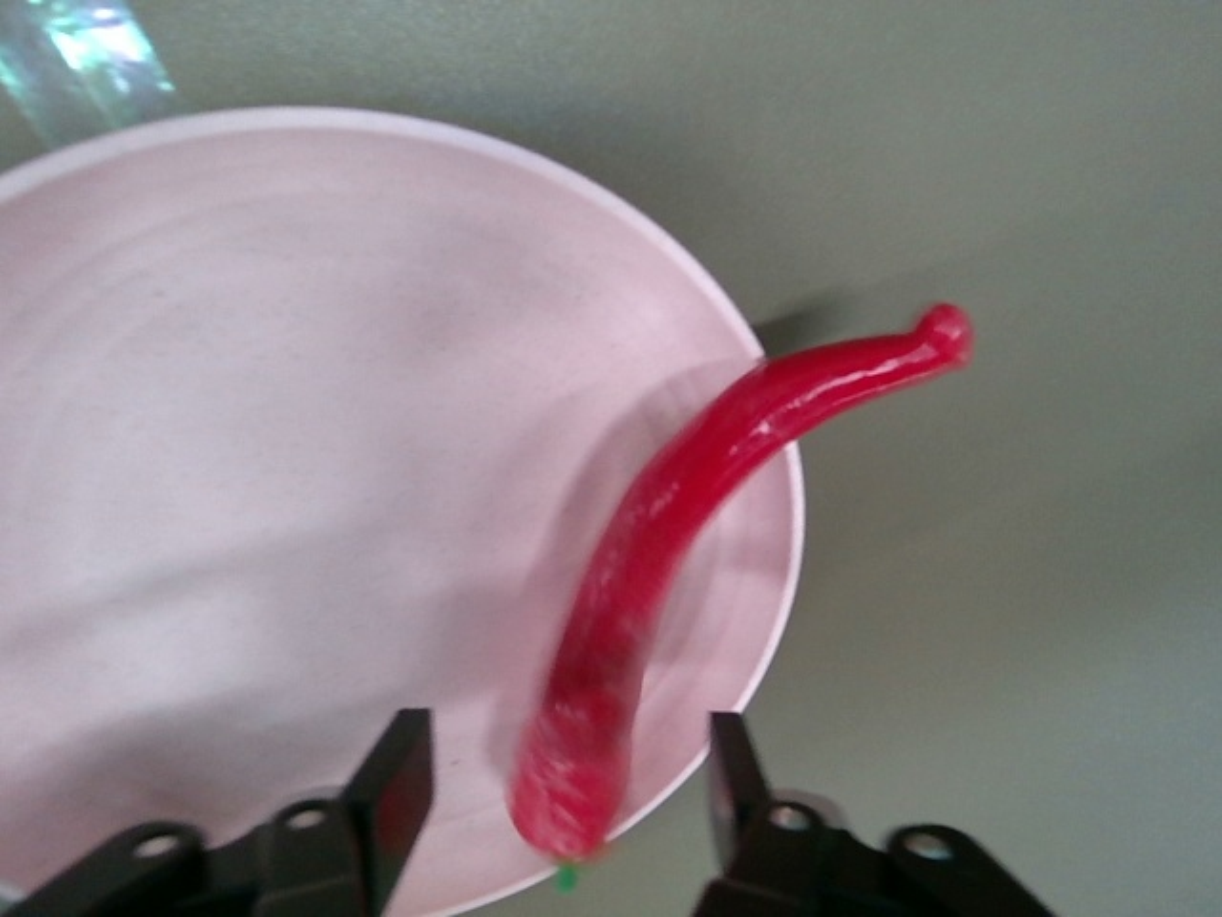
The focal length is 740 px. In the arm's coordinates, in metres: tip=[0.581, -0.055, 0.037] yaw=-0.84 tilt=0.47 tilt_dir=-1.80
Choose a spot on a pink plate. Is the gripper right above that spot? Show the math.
Pink plate: at (346, 371)
Where the gripper would land: (550, 680)
Error right in the image ≈ -0.035 m
Error up in the image ≈ 0.079 m
Image right, in the arm's axes = (cos(yaw), sin(yaw)) = (cos(-0.84), sin(-0.84)) = (0.667, -0.745)
Image up, in the arm's axes = (-sin(yaw), cos(yaw)) = (0.745, 0.667)
Move = error right × image right + error up × image up = -0.035 × (0.667, -0.745) + 0.079 × (0.745, 0.667) = (0.036, 0.079) m
Target = tip + move = (0.581, -0.055) + (0.036, 0.079) = (0.617, 0.024) m
Distance to move = √(0.036² + 0.079²) = 0.087 m
Lined up (within 0.02 m)? 0.087 ≥ 0.02, so no
